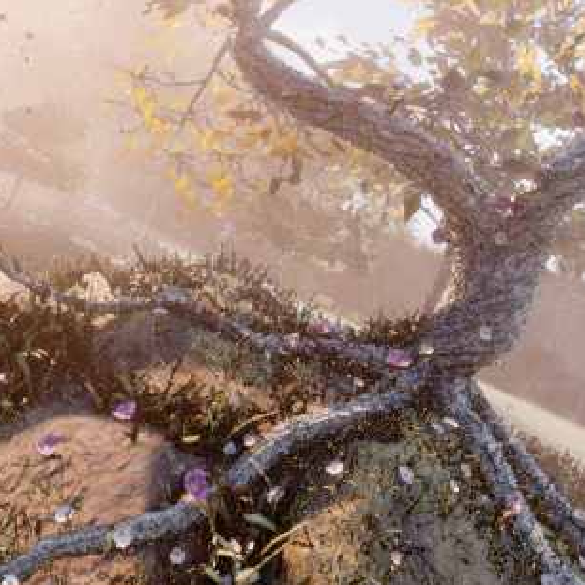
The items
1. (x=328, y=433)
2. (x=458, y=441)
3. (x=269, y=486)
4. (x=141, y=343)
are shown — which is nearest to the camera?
(x=269, y=486)

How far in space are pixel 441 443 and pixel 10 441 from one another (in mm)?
6944

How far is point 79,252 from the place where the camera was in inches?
1619

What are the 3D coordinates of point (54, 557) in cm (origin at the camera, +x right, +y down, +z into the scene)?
(-261, 281, 739)

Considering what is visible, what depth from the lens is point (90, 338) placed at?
1234cm

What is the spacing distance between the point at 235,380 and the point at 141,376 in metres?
1.75

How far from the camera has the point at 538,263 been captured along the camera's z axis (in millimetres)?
12661

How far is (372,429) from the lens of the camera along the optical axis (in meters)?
10.5

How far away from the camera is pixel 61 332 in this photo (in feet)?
36.1

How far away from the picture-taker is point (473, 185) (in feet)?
42.7

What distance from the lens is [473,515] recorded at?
32.8ft

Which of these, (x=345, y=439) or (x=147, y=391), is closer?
(x=345, y=439)

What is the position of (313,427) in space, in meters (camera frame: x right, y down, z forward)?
(0.35, 2.05, 10.33)

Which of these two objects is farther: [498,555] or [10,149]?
[10,149]

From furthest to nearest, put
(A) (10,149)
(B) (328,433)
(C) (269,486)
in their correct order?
1. (A) (10,149)
2. (B) (328,433)
3. (C) (269,486)

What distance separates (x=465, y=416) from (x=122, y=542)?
6766mm

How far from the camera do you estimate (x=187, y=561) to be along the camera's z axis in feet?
28.2

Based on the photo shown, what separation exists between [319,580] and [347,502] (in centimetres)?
113

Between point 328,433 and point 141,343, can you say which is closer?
point 328,433

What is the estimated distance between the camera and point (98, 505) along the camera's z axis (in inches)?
335

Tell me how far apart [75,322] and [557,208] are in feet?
32.3

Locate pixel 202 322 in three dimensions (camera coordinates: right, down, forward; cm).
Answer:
(-176, 50, 1242)

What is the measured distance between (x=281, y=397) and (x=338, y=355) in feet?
5.80
